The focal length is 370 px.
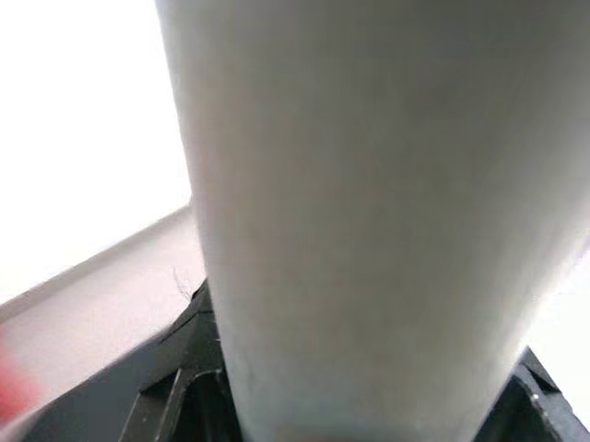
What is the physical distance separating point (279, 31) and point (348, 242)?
0.024 m

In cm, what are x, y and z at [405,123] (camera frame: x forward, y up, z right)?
(3.8, 1.0, 1.1)

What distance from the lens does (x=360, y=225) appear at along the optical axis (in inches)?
1.68

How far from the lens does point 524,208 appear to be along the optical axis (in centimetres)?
4.4

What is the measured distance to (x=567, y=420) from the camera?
6.0 cm

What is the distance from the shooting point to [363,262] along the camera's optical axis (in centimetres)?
4.5

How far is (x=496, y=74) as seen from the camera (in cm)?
3.6

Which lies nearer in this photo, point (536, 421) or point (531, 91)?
point (531, 91)

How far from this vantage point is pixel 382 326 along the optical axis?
0.164 ft

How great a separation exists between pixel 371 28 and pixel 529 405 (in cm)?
6.5

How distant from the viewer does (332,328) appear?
0.051 m

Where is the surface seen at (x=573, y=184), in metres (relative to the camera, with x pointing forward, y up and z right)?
(0.044, 0.004, 0.033)

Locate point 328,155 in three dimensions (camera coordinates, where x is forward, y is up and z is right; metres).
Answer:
(0.040, 0.007, 0.004)

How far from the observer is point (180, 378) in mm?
62

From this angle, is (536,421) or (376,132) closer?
(376,132)

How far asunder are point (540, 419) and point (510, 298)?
0.083 feet

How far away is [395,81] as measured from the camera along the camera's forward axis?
37 mm

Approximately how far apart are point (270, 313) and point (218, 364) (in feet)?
0.059

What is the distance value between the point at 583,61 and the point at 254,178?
0.117 feet

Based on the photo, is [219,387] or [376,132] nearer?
[376,132]
